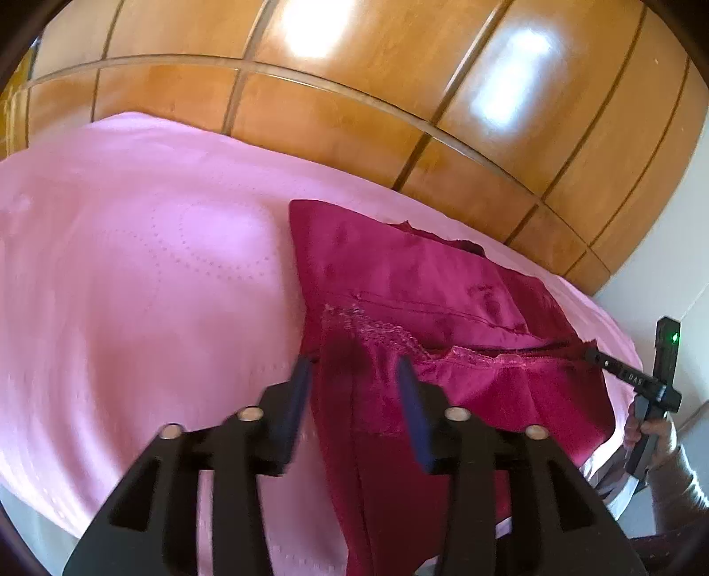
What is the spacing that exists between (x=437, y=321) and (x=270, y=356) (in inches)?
4.80

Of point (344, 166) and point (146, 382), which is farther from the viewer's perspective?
point (344, 166)

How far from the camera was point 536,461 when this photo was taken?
0.169 ft

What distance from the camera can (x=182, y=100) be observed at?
1.137 feet

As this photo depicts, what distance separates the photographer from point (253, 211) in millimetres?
258

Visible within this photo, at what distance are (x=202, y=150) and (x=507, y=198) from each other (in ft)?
2.122

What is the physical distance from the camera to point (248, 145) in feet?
1.326

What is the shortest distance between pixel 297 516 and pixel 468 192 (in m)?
0.638

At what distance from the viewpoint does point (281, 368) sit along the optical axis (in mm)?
159

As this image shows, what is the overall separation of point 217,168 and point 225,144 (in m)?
0.121

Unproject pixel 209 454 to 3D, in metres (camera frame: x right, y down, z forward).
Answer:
(-0.042, 0.046, 0.062)

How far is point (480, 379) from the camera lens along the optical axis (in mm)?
178

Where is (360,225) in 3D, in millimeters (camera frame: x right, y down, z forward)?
(6, -68, 249)

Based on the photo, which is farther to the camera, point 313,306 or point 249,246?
point 249,246

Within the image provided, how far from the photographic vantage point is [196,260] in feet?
0.607

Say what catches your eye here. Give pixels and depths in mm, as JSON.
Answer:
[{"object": "dark magenta satin garment", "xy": [421, 275], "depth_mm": 230}, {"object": "pink bedspread", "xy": [155, 266], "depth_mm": 164}, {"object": "glossy wooden wardrobe", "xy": [355, 89], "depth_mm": 391}]

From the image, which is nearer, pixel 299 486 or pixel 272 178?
pixel 299 486

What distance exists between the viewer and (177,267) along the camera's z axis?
0.566 ft
